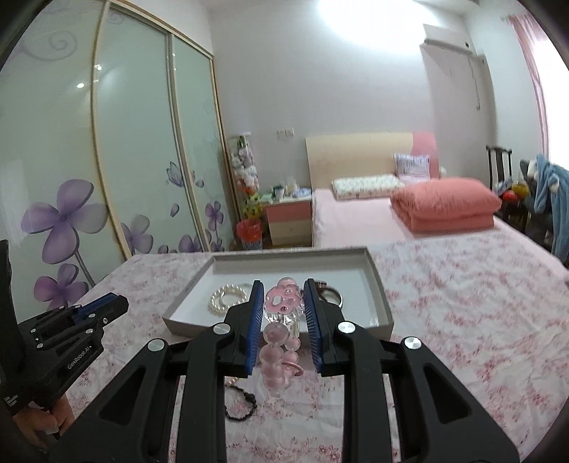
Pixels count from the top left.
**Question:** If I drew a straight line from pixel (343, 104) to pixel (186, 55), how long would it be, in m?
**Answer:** 1.66

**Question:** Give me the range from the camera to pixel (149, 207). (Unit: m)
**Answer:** 1.17

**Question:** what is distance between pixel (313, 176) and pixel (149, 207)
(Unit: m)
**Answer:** 1.61

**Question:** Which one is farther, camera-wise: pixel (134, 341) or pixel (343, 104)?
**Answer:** pixel (343, 104)

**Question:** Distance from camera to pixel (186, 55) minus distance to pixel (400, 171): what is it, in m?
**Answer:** -0.58

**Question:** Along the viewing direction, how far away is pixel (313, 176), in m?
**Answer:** 2.23

